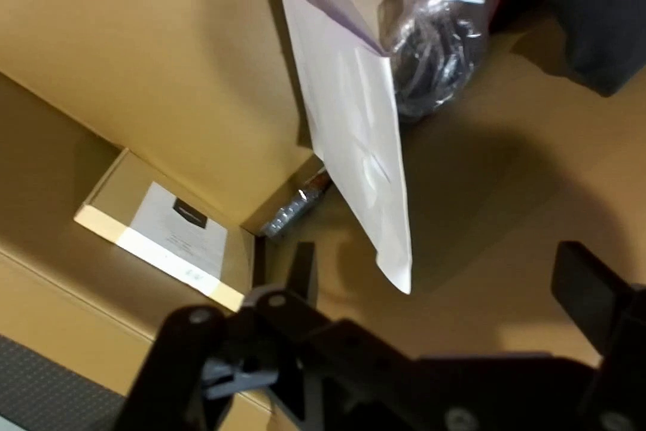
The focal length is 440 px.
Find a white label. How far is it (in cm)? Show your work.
Position in the image: (171, 237)
Edges: (136, 213), (221, 265)
Apparent size = sqrt((221 - 136)^2 + (265 - 213)^2) = 100 px
True size ≈ 12.5 cm
Depth = focal length * true size / apparent size = 440 * 12.5 / 100 = 55.0 cm
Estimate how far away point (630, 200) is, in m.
0.362
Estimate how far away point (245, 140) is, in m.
0.629
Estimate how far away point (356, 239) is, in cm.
56.1
